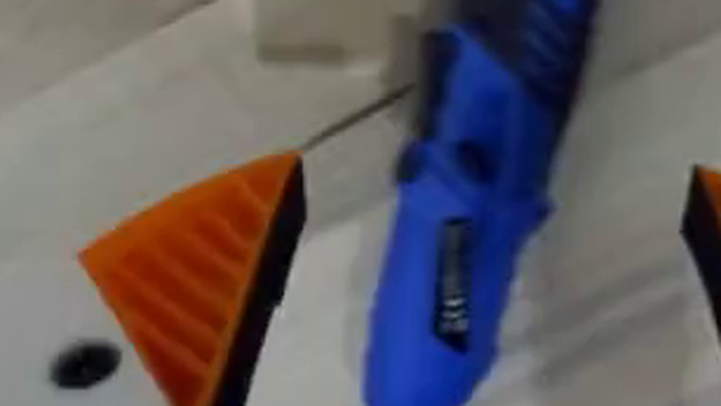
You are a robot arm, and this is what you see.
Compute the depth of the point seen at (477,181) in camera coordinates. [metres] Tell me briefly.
Roughly 0.269 metres from the viewpoint.

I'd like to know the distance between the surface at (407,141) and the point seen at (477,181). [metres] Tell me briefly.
I'd say 0.047 metres.

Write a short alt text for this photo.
Blurry view of a blue and black object between two orange and black gripper fingers.

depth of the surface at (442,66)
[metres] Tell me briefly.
I'd estimate 0.266 metres.

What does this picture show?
It shows a robot or hand-held gripper's orange fingers on either side of a blue and black object on a pale surface.

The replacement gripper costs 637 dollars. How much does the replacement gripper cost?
637 dollars

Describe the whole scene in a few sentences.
A blurry close-up looks down on a pale surface with a blue and black handheld object lying on it. An orange, ribbed gripper finger with a black edge is on the left, and part of another shows at the right edge. A pale, blocky object sits near the top, and there is a dark round spot at the lower left.

